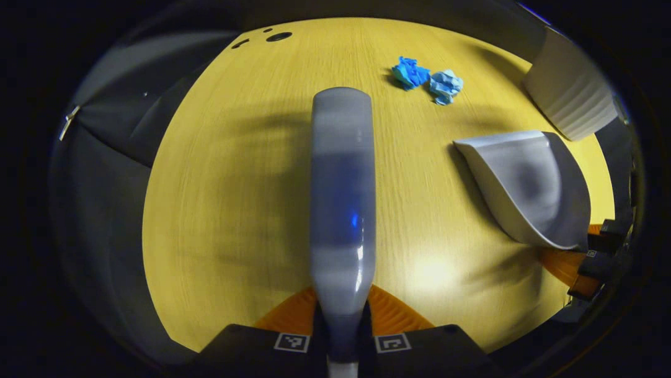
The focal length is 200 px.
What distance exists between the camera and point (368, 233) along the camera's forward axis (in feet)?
0.34

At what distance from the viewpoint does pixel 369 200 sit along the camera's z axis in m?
0.11

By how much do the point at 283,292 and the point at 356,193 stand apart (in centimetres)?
11.3

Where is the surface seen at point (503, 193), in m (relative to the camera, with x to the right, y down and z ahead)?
(0.146, 0.003, 0.127)

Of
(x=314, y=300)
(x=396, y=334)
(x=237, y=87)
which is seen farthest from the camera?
(x=237, y=87)

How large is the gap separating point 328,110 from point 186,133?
7.92 inches

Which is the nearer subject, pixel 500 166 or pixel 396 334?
pixel 396 334

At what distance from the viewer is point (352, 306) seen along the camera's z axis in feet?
0.30

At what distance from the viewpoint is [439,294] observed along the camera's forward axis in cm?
13.0

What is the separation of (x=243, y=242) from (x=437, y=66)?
353mm

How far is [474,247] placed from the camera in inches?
5.54

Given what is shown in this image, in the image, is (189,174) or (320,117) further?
(189,174)

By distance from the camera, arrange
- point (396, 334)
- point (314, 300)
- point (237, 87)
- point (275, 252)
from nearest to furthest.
1. point (396, 334)
2. point (314, 300)
3. point (275, 252)
4. point (237, 87)

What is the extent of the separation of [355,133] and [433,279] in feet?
0.47

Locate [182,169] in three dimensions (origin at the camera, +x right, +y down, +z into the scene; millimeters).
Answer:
(-176, -28, 176)

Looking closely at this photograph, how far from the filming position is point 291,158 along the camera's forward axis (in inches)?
6.81

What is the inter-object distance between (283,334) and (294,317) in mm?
23

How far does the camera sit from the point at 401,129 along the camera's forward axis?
18.0 centimetres

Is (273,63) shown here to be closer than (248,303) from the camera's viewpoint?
No

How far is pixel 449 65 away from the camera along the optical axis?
21.4 cm

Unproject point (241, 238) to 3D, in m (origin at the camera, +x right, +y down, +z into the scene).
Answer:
(-0.082, 0.048, 0.153)

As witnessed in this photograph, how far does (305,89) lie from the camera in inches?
7.83

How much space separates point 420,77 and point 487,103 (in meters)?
0.11
